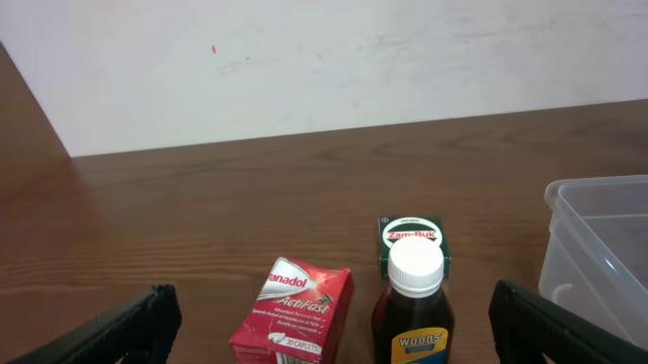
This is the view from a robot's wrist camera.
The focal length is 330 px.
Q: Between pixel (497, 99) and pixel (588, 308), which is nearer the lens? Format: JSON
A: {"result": "pixel (588, 308)"}
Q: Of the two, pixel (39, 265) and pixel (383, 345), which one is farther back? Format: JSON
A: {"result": "pixel (39, 265)"}
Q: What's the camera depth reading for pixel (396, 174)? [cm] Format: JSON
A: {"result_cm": 46.4}
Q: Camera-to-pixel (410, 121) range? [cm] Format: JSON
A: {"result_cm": 60.2}
